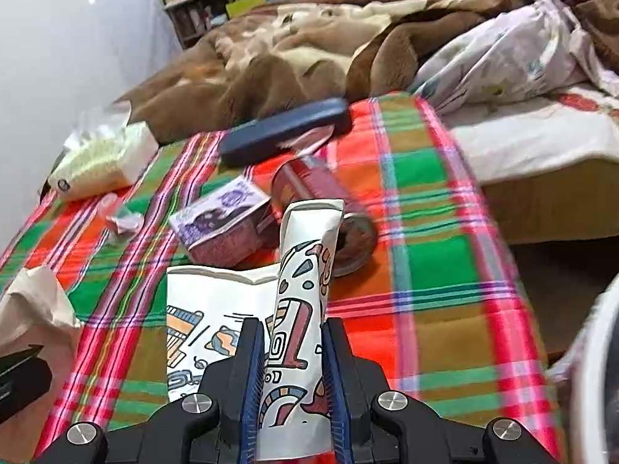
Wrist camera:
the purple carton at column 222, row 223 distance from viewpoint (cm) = 26.1
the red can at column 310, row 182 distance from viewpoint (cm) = 24.5
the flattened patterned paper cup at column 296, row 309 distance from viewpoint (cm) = 10.0
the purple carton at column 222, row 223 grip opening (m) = 0.066
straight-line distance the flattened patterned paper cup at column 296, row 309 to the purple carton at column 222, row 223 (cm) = 17.0
